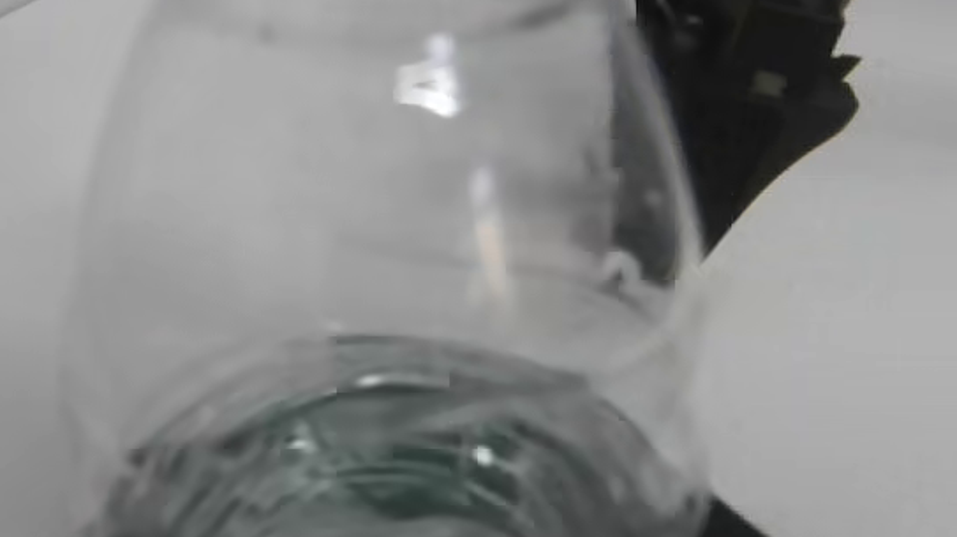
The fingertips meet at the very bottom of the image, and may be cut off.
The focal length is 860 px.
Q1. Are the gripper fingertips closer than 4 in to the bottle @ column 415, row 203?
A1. No.

